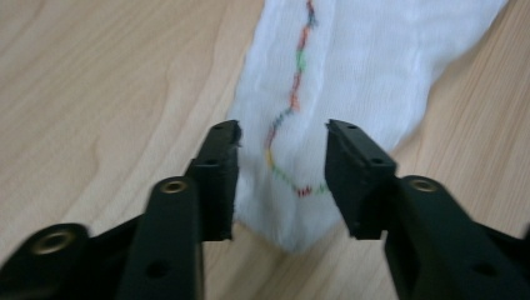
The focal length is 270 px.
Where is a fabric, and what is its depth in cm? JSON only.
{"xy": [348, 59], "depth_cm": 15.6}
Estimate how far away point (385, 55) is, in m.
0.158
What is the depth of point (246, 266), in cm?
11.7
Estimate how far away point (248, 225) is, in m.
0.123
